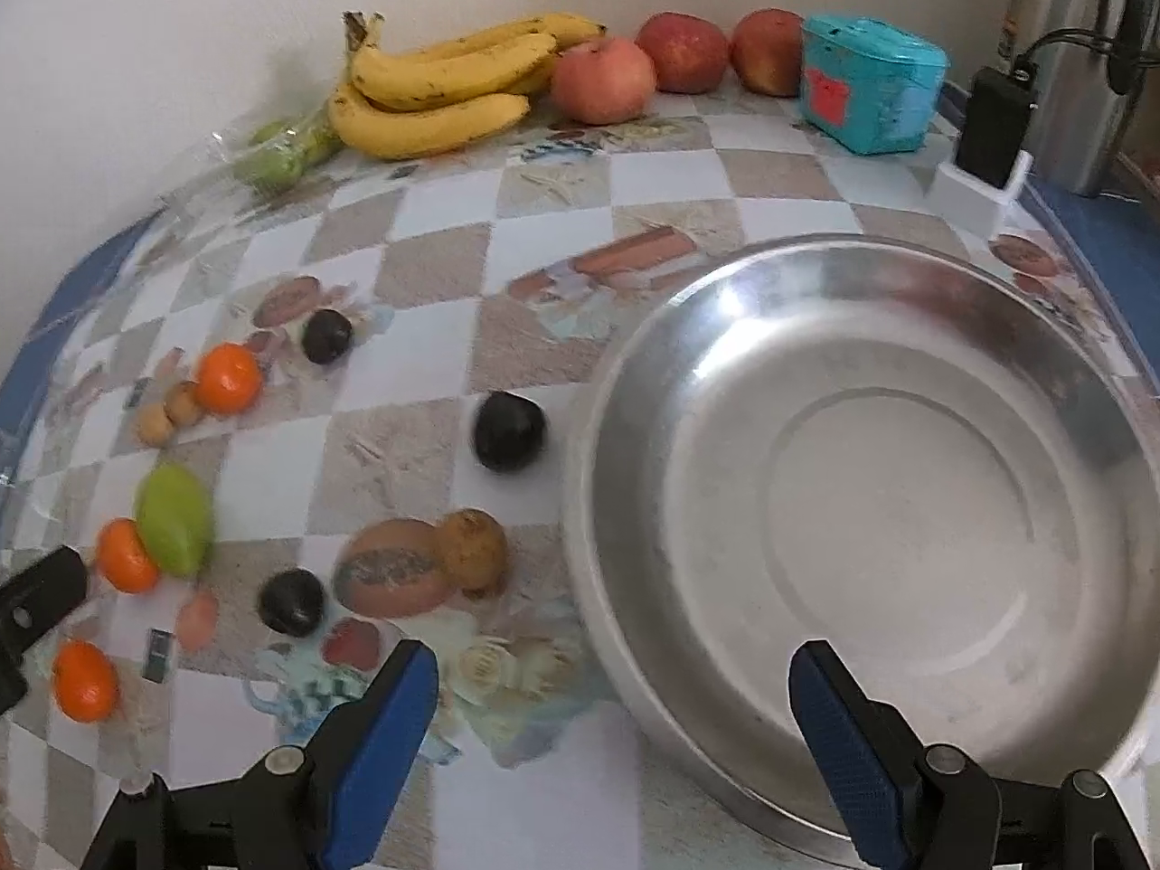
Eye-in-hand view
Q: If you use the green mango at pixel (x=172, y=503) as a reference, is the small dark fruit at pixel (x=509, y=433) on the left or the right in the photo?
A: Right.
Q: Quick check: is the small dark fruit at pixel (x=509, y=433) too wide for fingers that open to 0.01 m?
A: Yes.
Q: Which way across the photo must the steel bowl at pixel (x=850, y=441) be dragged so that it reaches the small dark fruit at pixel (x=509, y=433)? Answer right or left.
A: Left.
